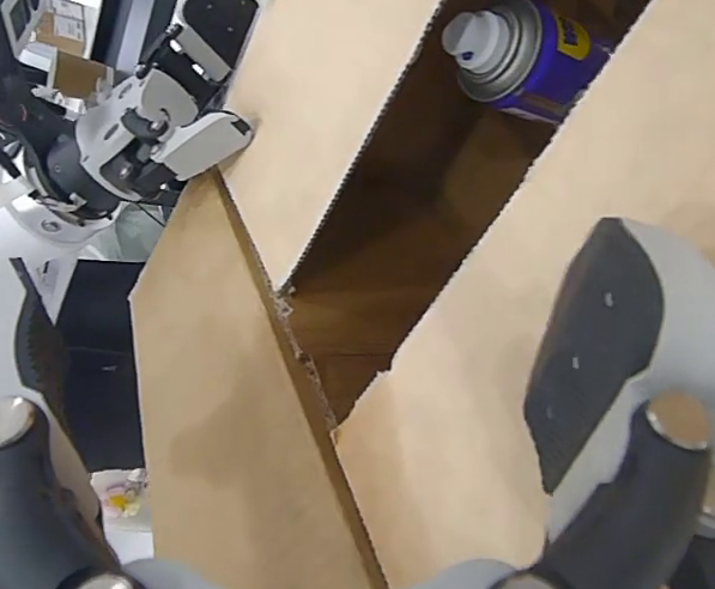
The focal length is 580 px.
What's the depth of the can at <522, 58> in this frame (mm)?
207

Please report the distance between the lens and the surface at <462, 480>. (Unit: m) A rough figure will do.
0.16

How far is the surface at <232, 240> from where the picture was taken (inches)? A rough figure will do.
11

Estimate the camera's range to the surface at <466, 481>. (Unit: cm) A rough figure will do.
16

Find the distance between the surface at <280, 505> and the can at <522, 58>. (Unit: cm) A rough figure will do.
18

